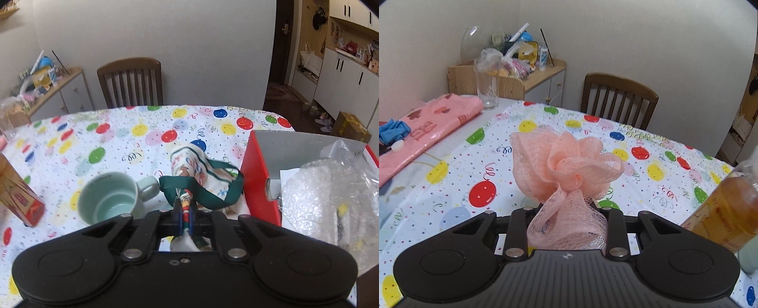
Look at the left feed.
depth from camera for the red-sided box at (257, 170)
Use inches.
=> 7.9
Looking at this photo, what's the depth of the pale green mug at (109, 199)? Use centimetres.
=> 24.9
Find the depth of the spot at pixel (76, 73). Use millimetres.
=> 897
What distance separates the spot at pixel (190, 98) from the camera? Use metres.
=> 1.166
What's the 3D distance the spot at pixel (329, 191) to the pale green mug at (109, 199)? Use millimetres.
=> 324
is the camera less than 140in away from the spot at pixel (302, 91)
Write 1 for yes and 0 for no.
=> 1
